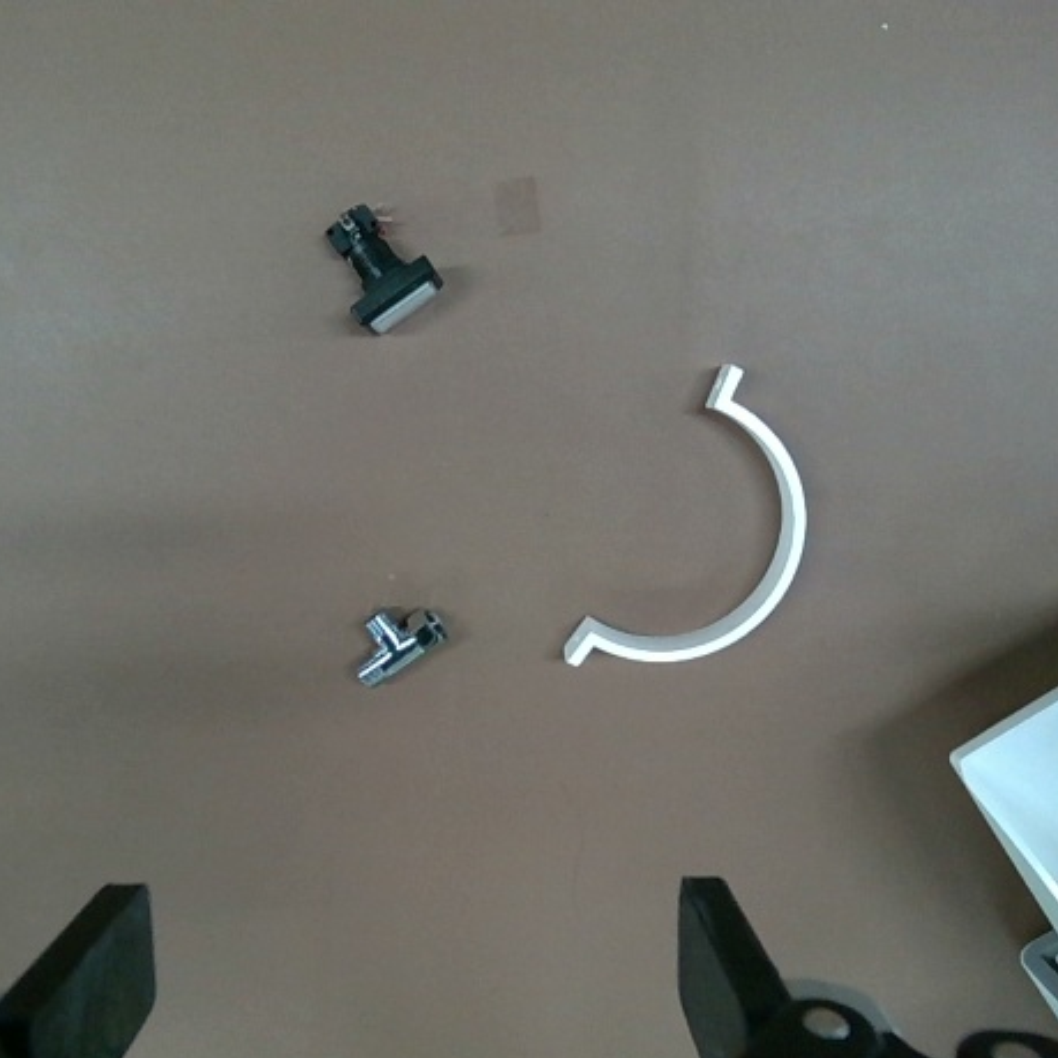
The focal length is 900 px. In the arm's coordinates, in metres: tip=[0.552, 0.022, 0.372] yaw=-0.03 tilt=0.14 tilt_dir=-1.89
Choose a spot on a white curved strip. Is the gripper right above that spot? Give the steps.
White curved strip: pixel (595, 635)
Where the gripper would land: (485, 527)
Gap right in the image ~ 0.066 m
Gap up in the image ~ -0.064 m
Image right, in the arm's axes = (cos(yaw), sin(yaw)) = (cos(-0.03), sin(-0.03)) = (1.000, -0.030)
Image up, in the arm's axes = (-sin(yaw), cos(yaw)) = (0.030, 1.000)
Move = gap right * image right + gap up * image up = 0.066 * (1.000, -0.030) + (-0.064) * (0.030, 1.000) = (0.064, -0.066) m
Target = tip + move = (0.552, 0.022) + (0.064, -0.066) = (0.616, -0.044) m
Length of the move = sqrt(0.064**2 + (-0.066)**2) = 0.092 m
Lined up (within 0.02 m)? 0.092 >= 0.02, so no
